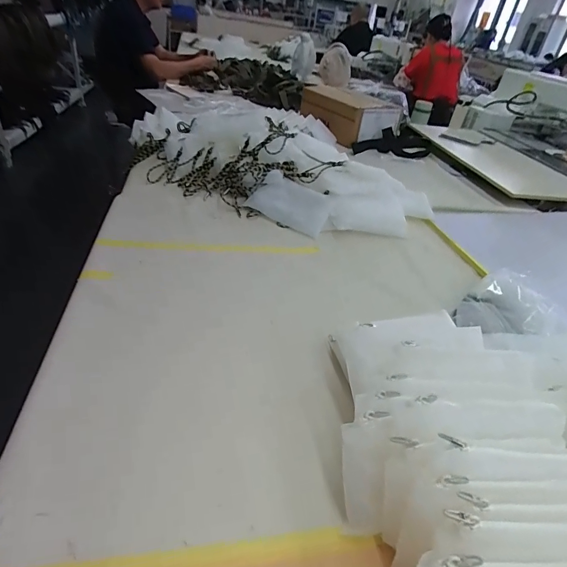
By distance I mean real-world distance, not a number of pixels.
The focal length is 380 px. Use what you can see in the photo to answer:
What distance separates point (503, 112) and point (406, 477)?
1.96m

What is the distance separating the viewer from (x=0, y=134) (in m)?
2.26

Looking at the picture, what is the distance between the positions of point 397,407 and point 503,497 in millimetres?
121

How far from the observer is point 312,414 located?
0.48 metres

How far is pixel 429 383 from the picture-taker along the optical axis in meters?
0.47

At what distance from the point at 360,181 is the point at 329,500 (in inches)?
29.17

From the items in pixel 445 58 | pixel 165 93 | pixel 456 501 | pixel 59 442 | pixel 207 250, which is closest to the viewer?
pixel 456 501

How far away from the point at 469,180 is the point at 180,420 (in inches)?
50.04

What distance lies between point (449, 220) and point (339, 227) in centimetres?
37.3

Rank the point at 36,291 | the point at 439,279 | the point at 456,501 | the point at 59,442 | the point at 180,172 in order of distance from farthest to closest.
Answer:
1. the point at 36,291
2. the point at 180,172
3. the point at 439,279
4. the point at 59,442
5. the point at 456,501

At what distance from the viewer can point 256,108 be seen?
160.7cm

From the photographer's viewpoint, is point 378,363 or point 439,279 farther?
point 439,279

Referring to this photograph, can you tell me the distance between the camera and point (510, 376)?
19.41 inches

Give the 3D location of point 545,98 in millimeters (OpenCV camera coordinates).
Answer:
(1194, -840, 1740)

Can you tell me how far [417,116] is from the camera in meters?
1.96

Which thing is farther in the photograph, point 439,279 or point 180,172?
point 180,172

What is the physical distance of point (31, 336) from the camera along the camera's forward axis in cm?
180.3

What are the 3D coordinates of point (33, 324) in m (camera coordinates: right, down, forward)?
(-1.190, 0.194, 1.817)

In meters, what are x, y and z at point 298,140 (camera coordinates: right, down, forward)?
(0.039, -0.368, 0.987)

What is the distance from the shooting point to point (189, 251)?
0.78 m

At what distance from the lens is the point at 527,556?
0.32 meters

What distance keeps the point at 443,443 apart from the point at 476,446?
0.124ft

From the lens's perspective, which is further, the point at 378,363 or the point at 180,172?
the point at 180,172
